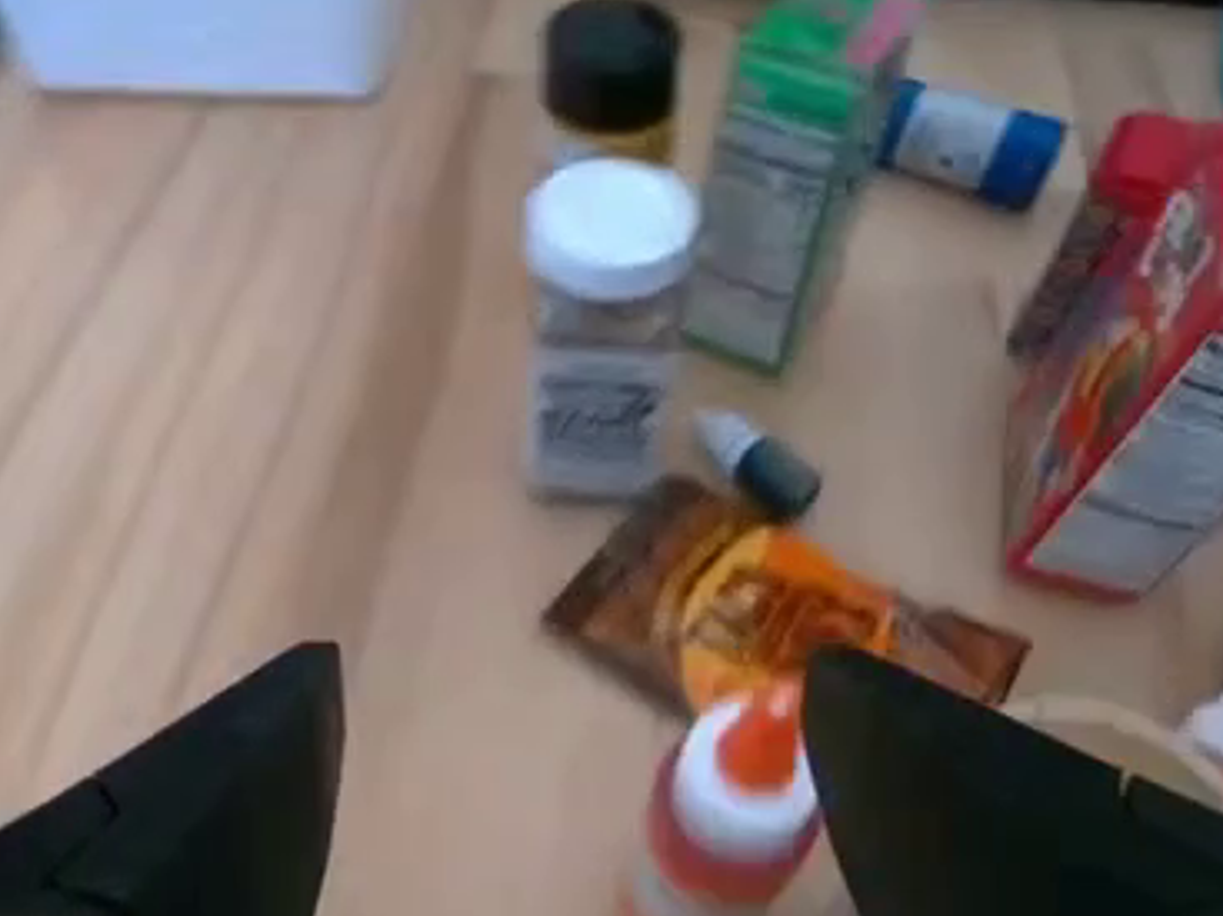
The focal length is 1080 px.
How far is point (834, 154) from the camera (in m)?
0.315
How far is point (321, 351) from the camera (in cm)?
40.8
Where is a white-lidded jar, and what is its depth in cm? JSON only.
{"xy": [611, 208], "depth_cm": 28.8}
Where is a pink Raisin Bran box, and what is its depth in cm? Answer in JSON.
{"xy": [1201, 364], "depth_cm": 26.1}
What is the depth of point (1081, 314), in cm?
33.9
